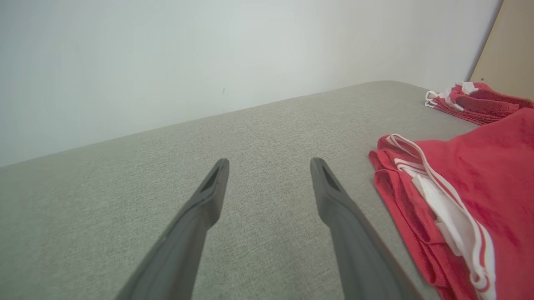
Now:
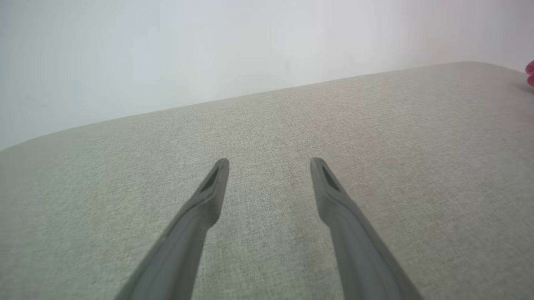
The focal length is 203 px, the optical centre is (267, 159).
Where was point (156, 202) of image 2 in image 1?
[58, 253]
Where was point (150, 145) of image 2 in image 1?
[61, 190]
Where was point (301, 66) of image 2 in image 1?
[235, 93]
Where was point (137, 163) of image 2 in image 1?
[43, 212]
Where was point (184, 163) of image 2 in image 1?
[93, 208]
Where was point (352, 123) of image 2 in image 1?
[262, 151]
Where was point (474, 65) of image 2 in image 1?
[376, 88]
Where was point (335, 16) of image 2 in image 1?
[261, 48]
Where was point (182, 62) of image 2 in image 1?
[110, 94]
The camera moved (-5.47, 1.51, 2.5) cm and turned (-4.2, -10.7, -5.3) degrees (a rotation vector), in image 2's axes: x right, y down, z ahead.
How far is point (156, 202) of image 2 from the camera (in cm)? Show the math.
Match in image 1: (58, 253)
Lens distortion: too large to triangulate
Depth: about 16.6 cm
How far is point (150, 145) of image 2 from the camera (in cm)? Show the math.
Match in image 1: (61, 190)
Lens distortion: too large to triangulate
Depth: about 23.5 cm
